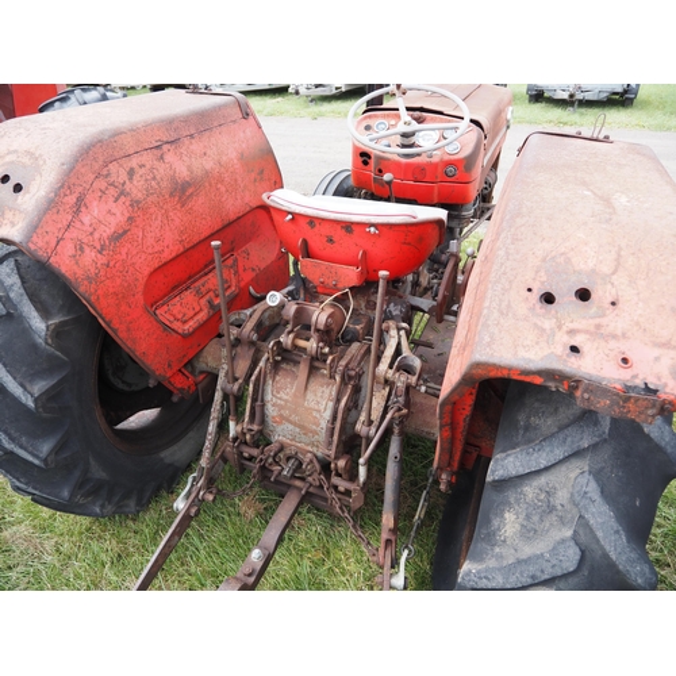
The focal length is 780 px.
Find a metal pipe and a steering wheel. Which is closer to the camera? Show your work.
Metal pipe: pixel (226, 338), depth ≈ 224.9 cm
Steering wheel: pixel (408, 122), depth ≈ 285.9 cm
Comparison: 224.9 < 285.9
Closer: metal pipe
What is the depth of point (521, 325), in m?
1.71
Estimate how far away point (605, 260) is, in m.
1.77
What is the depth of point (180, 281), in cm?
231.0
